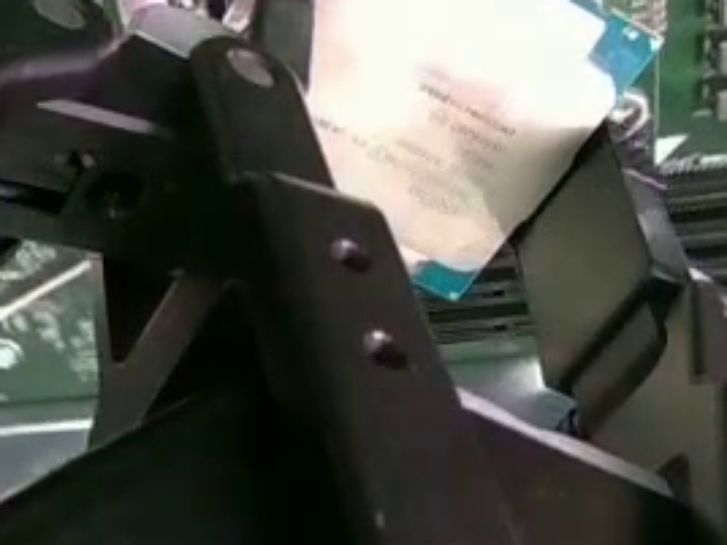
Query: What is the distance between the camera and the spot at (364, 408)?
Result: Estimated at 7.3cm.
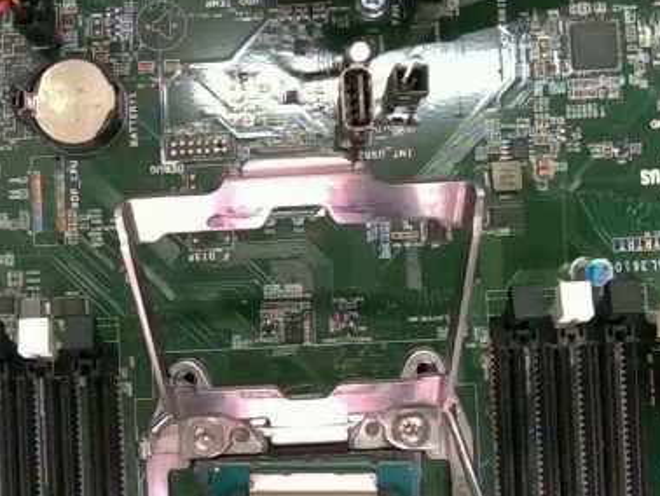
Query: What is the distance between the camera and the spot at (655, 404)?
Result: Estimated at 15.4cm.
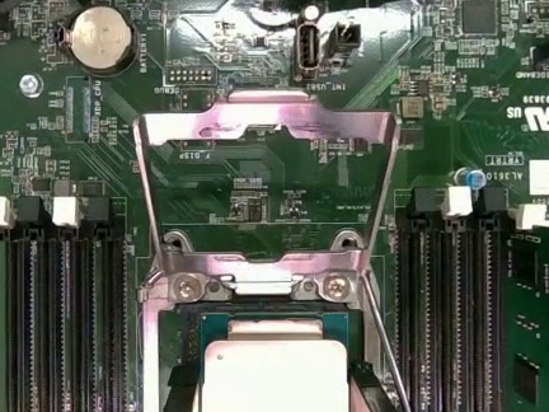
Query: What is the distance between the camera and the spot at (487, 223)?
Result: Estimated at 15.7cm.
